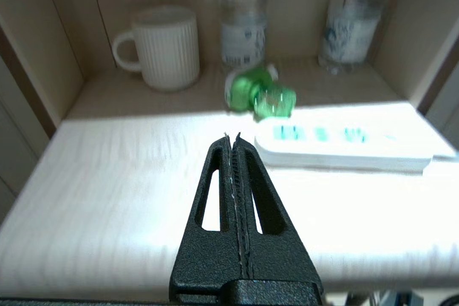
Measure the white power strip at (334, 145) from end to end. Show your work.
Physical size ≈ 16.5 cm
Edge pixels: (255, 141), (427, 150)
Apparent size = √((427 - 255)² + (150 - 141)²) = 172 px
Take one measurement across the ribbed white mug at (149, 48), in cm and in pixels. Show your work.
Physical size ≈ 11.9 cm
Edge pixels: (112, 51), (198, 46)
Apparent size = √((198 - 112)² + (51 - 46)²) = 86 px
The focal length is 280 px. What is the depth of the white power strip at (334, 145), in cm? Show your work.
Depth = focal length × physical size / apparent size = 280 × 16.5 / 172 = 26.9 cm
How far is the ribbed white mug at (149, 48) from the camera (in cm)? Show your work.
Depth = focal length × physical size / apparent size = 280 × 11.9 / 86 = 38.7 cm
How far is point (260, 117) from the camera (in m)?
0.348
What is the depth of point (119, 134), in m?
0.337
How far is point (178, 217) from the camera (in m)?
0.258
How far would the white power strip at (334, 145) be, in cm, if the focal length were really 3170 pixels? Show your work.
Depth = focal length × physical size / apparent size = 3170 × 16.5 / 172 = 304.1 cm
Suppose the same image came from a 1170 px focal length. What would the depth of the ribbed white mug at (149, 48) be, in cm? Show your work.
Depth = focal length × physical size / apparent size = 1170 × 11.9 / 86 = 161.9 cm
